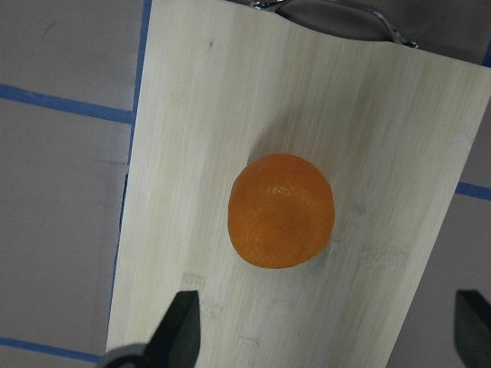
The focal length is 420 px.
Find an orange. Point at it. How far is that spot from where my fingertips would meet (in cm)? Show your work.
Where the fingertips would meet: pixel (323, 303), depth: about 16.0 cm
Orange: pixel (282, 207), depth: about 24.9 cm
Ahead = object depth - fingertip depth = 24.9 - 16.0 = 8.9 cm
Right of the fingertips: about -1.8 cm
Down from the fingertips: about -2.5 cm
Total distance = sqrt(ahead^2 + right^2 + down^2) = sqrt(8.9^2 + (-1.8)^2 + (-2.5)^2) = 9.4 cm
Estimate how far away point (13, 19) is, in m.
0.292
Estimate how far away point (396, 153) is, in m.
0.312
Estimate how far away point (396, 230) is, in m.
0.331
